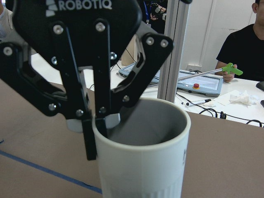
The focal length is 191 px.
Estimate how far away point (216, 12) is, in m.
2.155
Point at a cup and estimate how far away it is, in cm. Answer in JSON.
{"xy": [140, 165], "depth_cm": 13.6}
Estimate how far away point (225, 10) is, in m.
2.125
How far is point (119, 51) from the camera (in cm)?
13.6
